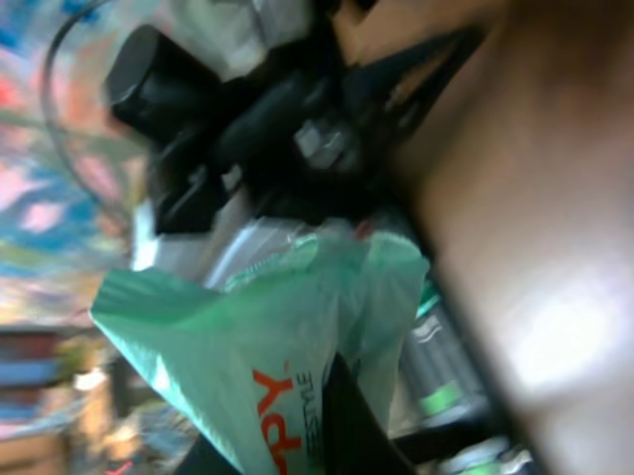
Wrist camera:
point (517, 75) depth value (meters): 0.37
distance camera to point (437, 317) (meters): 0.41
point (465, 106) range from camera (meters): 0.41
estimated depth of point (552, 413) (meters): 0.34
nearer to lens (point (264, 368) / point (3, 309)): point (264, 368)
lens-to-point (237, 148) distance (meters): 0.31
